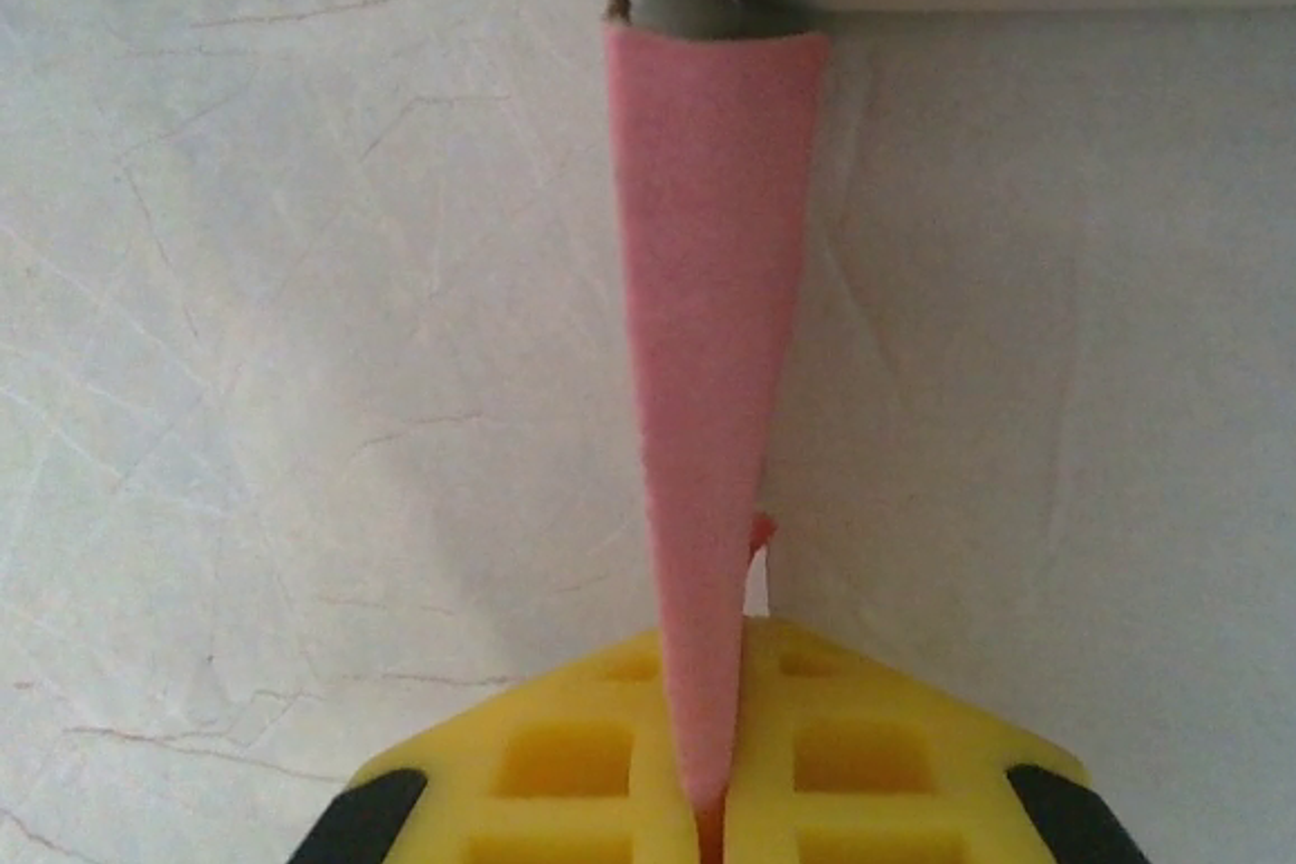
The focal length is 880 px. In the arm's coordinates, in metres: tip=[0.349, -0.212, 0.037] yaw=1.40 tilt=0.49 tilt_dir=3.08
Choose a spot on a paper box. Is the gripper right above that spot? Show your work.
Paper box: pixel (1102, 451)
Going straight down, the gripper lands at: (718, 625)
Error right in the picture ~ 0.048 m
Error up in the picture ~ 0.021 m
Picture right, in the arm's axes = (cos(yaw), sin(yaw)) = (cos(1.40), sin(1.40)) = (0.170, 0.985)
Picture up, in the arm's axes = (-sin(yaw), cos(yaw)) = (-0.985, 0.170)
Move = error right * picture right + error up * picture up = 0.048 * (0.170, 0.985) + 0.021 * (-0.985, 0.170) = (-0.013, 0.051) m
Goal = tip + move = (0.349, -0.212) + (-0.013, 0.051) = (0.336, -0.161) m
Distance to move = sqrt((-0.013)**2 + 0.051**2) = 0.053 m
Lined up (within 0.02 m)? 0.053 >= 0.02, so no
